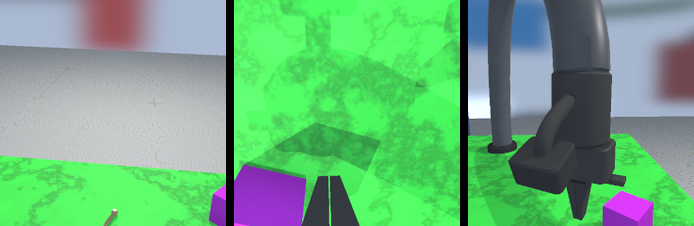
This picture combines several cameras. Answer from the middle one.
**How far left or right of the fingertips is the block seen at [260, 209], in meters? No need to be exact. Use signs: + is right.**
-0.04

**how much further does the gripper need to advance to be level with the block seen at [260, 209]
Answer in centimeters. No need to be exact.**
2

